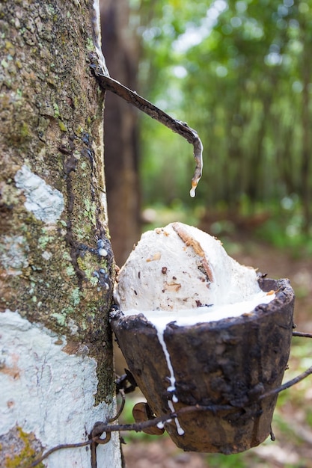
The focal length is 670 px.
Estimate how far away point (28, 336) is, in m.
0.477
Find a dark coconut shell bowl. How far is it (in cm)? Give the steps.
Position in the image: (214, 371)
Edge pixels: (141, 388), (289, 353)
Size in pixels = sqrt((289 - 141)^2 + (388 - 353)^2) = 152 px
Real size ≈ 11.0 cm
Depth = focal length * real size / size in pixels = 670 * 11.0 / 152 = 48.5 cm
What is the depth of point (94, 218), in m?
0.529
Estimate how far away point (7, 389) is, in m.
0.468
